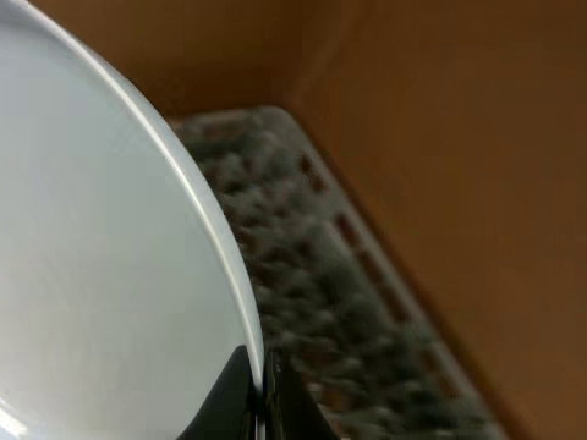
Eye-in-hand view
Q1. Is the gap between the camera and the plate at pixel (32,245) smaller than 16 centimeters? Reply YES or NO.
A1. YES.

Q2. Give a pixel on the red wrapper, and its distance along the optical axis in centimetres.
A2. No red wrapper in view, so I can't say.

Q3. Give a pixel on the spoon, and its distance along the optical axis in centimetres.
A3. I can't find the spoon in this picture.

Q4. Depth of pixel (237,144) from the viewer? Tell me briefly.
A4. 55.2 centimeters.

